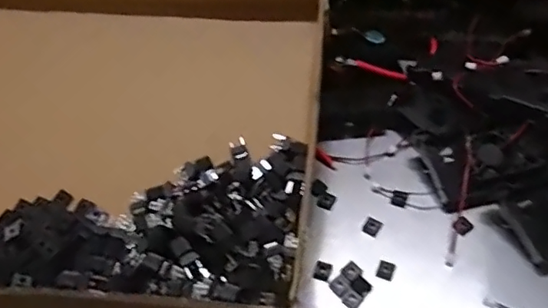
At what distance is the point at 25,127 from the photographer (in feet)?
2.178

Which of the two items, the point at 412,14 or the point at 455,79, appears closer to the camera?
the point at 455,79

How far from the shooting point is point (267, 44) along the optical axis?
2.679ft

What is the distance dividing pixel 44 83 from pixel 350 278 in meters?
0.432

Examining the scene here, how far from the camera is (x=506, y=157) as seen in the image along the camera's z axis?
1.528 ft

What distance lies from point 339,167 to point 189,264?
0.163 m

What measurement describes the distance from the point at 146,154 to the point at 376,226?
1.405ft

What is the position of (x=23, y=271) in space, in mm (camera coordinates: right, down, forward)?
(-197, 91, 458)

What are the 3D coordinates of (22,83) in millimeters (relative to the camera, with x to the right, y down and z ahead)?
(-284, -81, 639)

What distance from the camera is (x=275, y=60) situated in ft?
2.727

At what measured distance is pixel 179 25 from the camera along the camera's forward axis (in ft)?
2.411

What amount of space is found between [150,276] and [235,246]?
65 mm

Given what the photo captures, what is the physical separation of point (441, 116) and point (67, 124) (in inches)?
17.85

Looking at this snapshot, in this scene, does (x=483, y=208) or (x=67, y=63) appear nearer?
(x=483, y=208)

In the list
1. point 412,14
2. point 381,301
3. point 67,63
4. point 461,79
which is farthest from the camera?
point 67,63

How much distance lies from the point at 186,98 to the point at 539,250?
20.22 inches

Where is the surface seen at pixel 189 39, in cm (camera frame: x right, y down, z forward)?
(-11.5, -15.7, 75.5)

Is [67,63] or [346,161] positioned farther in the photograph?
[67,63]

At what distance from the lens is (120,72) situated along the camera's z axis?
0.719 metres

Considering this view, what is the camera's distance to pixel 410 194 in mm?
489

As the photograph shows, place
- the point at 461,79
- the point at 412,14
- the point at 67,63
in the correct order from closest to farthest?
the point at 461,79, the point at 412,14, the point at 67,63

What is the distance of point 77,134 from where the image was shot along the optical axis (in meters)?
0.716

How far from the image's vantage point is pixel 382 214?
0.476m
